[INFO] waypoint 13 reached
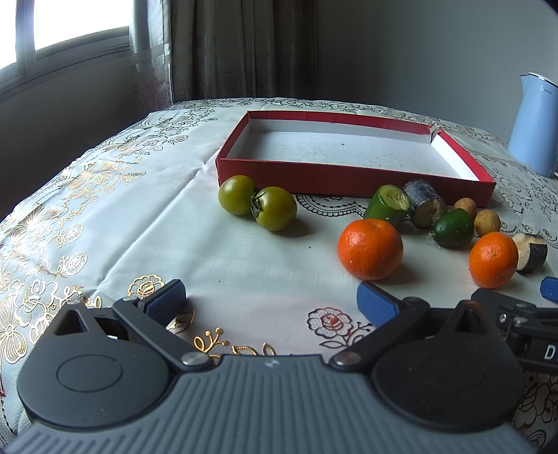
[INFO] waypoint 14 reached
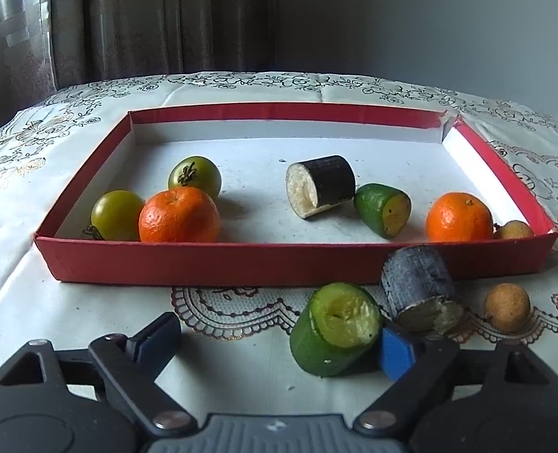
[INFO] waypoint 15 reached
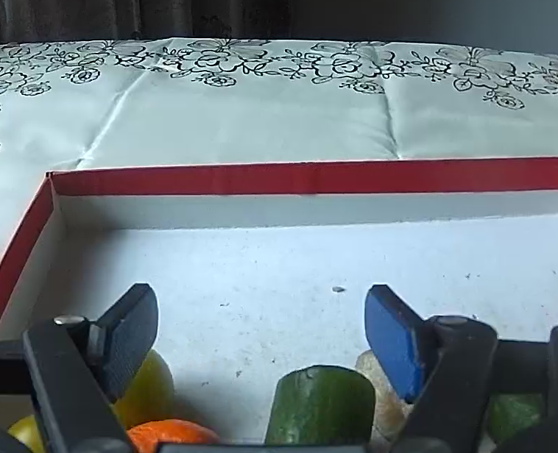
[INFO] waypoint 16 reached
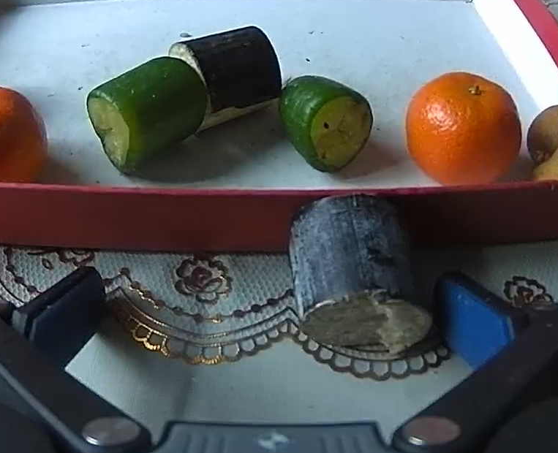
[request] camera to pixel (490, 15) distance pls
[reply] 27.5 centimeters
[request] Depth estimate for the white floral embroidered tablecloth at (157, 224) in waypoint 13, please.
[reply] 21.3 centimeters
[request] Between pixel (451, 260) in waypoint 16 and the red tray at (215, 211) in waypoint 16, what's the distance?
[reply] 7.7 centimeters
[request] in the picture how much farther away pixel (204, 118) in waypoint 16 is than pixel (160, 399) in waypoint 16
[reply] 5.1 centimeters
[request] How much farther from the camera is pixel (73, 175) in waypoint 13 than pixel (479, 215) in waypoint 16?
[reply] 15.5 centimeters
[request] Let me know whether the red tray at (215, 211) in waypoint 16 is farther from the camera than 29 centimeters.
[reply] no
